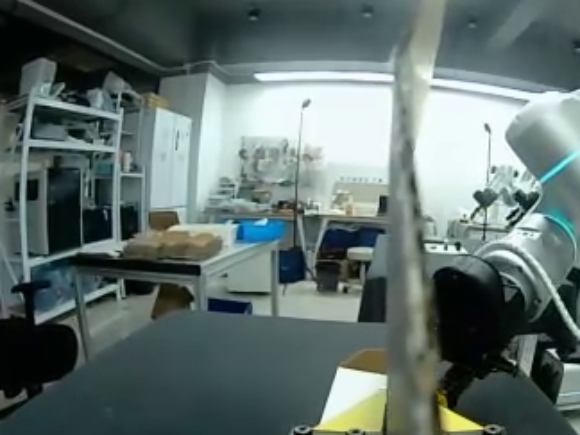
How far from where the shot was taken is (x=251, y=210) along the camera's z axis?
462.4cm

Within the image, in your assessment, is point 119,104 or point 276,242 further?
point 119,104

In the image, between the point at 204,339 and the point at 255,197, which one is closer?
the point at 204,339

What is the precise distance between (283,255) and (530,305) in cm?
386.2

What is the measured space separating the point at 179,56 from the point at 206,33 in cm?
73.5

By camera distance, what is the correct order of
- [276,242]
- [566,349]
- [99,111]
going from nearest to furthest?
[566,349] < [276,242] < [99,111]

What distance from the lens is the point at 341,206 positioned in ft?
15.42

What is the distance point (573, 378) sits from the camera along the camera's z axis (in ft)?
3.95

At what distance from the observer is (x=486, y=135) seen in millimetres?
4429

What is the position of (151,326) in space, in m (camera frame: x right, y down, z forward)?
(-0.295, 0.208, 0.717)

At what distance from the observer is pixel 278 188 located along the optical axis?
196.20 inches

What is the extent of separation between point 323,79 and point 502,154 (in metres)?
2.62

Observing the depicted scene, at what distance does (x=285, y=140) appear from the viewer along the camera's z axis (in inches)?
196.04

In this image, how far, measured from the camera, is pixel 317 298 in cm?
357.9

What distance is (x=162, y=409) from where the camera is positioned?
1.377 ft

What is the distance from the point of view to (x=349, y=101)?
190.08 inches

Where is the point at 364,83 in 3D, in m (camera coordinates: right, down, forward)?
(0.907, -1.821, 4.789)

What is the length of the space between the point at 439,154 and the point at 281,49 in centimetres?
247.6

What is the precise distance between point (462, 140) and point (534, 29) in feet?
5.91

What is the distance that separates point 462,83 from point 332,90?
1.72m

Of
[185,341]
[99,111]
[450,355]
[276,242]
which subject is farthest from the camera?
[99,111]

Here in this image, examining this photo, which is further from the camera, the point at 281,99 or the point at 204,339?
the point at 281,99

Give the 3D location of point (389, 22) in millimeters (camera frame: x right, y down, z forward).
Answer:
(1077, -2498, 4197)
